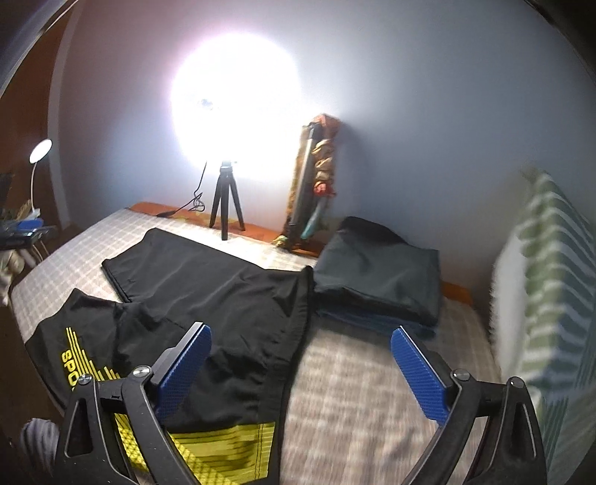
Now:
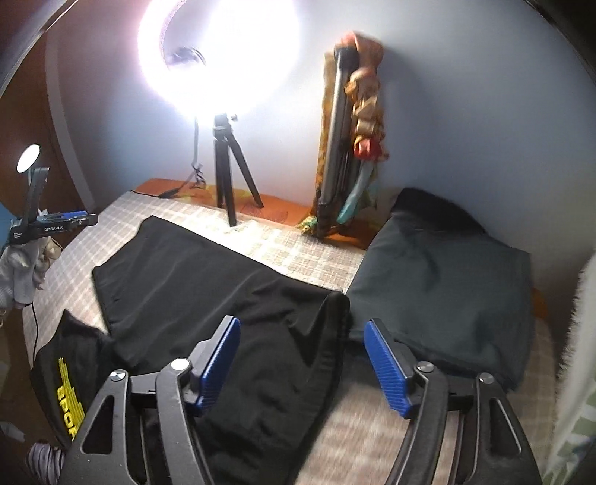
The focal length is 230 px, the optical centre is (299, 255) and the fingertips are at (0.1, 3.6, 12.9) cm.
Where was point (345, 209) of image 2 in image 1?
[307, 228]
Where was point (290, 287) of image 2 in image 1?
[273, 273]
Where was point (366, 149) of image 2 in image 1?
[322, 189]
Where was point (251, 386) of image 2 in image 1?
[250, 330]
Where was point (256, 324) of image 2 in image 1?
[249, 296]
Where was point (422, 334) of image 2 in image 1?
[360, 292]
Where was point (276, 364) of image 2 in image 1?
[266, 317]
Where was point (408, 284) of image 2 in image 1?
[349, 269]
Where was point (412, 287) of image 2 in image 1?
[352, 271]
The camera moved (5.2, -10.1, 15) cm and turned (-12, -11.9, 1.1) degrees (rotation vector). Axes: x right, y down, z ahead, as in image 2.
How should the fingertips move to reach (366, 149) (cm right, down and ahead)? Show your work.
Same point in image 1: (322, 189)
Lens distortion: too large to triangulate
Estimated depth ≈ 27.7 cm
Right of the camera ≈ 9.0 cm
Down from the camera ≈ -14.3 cm
From the fingertips = (right, down, depth) - fingertips = (9.0, -14.3, 27.7) - (0.1, 3.6, 12.9) = (8.9, -17.9, 14.8) cm
Between the fingers? no
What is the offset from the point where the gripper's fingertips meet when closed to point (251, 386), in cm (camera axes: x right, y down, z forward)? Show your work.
Same point in image 1: (250, 330)
Lens distortion: too large to triangulate
Estimated depth ≈ 22.1 cm
Right of the camera ≈ -5.4 cm
Down from the camera ≈ 14.5 cm
From the fingertips = (right, down, depth) - fingertips = (-5.4, 14.5, 22.1) - (0.1, 3.6, 12.9) = (-5.5, 10.9, 9.2) cm
Between the fingers? no
